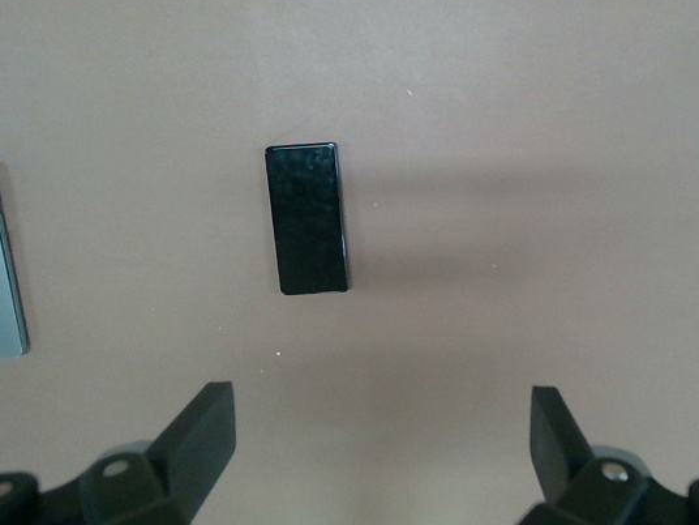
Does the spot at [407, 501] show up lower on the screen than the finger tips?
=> Yes.
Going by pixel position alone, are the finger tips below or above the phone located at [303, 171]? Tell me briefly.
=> The finger tips appear below the phone located at [303, 171] in the picture.
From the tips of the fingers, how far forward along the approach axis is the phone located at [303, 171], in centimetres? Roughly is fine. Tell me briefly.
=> About 36 centimeters, forward only.
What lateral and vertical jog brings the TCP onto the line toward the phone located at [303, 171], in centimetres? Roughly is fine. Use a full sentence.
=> Move 11 centimeters to the left and 6 centimeters up to align with the phone located at [303, 171].
